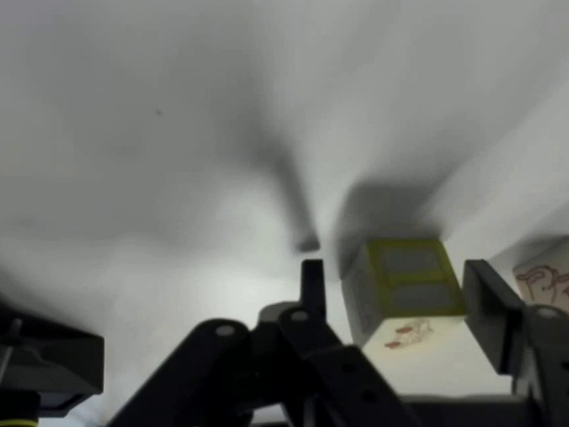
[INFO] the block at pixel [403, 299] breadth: 3.9 cm.
